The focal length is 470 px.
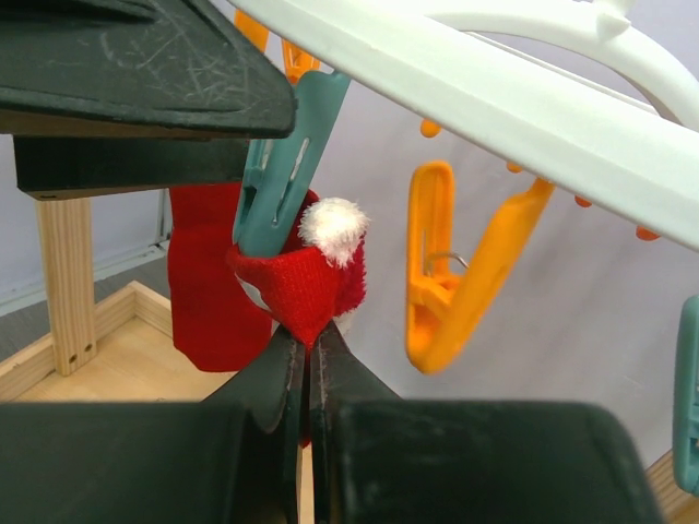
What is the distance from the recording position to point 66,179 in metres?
0.146

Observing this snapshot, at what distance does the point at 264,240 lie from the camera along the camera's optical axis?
133mm

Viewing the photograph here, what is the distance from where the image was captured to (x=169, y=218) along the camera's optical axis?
2.699 ft

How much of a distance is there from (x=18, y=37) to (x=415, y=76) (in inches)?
3.12

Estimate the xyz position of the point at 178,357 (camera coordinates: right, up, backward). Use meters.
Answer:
(-0.220, -0.123, -0.591)

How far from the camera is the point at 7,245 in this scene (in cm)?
61.6

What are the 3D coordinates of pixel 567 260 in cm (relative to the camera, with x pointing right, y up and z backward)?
(21.2, 0.2, -47.7)

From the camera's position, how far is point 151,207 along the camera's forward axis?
0.787 m

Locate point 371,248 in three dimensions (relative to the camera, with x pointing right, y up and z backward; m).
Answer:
(0.028, 0.018, -0.610)

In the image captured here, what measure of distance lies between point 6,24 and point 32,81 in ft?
0.038

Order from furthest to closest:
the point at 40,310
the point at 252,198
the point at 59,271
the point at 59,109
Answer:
1. the point at 40,310
2. the point at 59,271
3. the point at 252,198
4. the point at 59,109

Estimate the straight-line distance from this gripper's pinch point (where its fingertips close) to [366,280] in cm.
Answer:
48.5

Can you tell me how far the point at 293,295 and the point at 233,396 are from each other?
0.122 feet

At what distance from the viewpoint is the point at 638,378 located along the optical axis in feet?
1.550

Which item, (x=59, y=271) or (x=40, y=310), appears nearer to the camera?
(x=59, y=271)

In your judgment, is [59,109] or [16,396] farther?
[16,396]

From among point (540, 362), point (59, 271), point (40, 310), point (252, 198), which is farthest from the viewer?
point (40, 310)

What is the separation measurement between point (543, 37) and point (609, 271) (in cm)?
31.0

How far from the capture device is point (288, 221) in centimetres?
13.4

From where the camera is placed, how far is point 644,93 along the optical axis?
225 mm

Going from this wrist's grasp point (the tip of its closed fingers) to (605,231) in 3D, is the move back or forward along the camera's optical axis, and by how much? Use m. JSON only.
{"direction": "forward", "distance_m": 0.301}

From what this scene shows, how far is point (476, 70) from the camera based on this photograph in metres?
0.101

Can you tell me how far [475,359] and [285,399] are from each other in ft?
1.723

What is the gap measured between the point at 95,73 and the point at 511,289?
1.607 feet

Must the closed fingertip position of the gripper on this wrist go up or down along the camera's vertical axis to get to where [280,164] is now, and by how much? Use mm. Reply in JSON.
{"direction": "up", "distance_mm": 47}

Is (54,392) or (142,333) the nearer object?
(54,392)

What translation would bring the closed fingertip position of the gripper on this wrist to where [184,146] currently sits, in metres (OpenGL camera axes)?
(-0.042, 0.059, -0.008)
